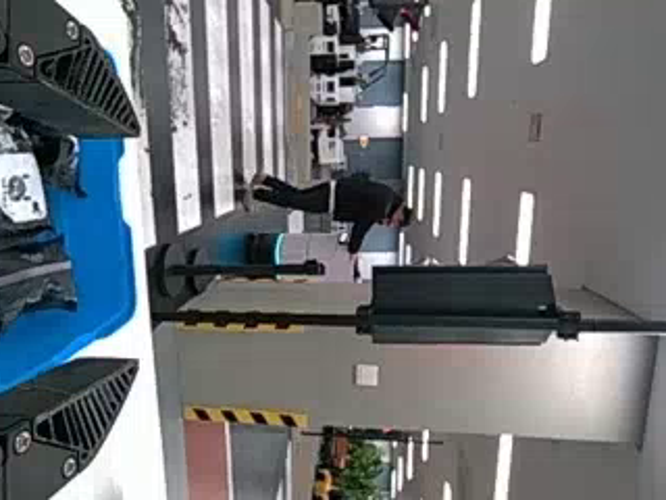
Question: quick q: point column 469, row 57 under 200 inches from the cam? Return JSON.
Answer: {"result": false}

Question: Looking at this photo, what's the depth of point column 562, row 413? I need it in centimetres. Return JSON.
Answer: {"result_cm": 266.4}

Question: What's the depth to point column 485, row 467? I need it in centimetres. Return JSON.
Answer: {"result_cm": 550.4}

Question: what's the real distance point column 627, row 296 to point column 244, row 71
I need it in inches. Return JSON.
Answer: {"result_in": 138.1}

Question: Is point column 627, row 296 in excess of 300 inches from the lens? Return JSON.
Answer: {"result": false}

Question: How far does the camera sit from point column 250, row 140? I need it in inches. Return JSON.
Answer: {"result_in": 176.6}

